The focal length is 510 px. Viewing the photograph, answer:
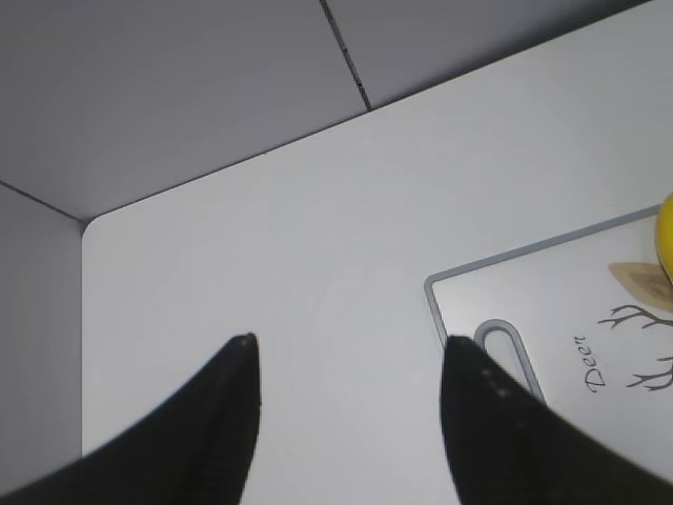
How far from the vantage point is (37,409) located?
0.515 m

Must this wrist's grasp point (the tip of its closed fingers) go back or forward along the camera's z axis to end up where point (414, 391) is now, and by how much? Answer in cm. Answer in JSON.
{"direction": "forward", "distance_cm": 35.4}

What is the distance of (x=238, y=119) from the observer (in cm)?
56.5

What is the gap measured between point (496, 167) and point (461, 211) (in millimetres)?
58

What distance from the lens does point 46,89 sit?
1.559 feet

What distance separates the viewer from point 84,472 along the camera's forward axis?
68mm

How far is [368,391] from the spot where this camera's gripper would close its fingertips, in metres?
0.385

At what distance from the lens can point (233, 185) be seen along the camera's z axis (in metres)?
0.619

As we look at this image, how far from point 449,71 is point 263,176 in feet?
0.795

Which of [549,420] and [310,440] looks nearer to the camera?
[549,420]

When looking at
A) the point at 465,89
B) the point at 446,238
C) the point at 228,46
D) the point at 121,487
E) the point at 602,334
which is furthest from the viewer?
the point at 465,89

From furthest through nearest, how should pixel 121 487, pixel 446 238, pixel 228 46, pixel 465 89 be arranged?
pixel 465 89
pixel 446 238
pixel 228 46
pixel 121 487

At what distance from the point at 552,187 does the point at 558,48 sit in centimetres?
16.0

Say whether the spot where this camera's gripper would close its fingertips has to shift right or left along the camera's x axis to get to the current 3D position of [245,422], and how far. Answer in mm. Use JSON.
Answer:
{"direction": "left", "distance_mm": 22}

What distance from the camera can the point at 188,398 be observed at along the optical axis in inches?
3.50

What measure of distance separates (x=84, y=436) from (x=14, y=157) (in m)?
0.305

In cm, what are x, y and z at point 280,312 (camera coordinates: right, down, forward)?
(-6.2, 8.0, 54.3)

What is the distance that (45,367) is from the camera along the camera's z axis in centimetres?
54.1

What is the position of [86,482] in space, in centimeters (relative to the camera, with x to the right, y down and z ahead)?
(-3.2, 3.1, 6.5)

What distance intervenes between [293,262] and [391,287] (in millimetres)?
113

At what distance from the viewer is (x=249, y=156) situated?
623mm

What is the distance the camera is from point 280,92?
542mm

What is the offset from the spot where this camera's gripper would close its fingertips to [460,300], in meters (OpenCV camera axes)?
(0.111, 0.027, 0.363)

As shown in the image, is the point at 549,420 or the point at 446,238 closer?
the point at 549,420

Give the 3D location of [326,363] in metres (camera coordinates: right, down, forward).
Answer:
(-0.013, 0.125, 0.508)

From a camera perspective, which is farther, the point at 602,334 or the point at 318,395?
the point at 318,395

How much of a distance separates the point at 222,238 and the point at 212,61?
0.656ft
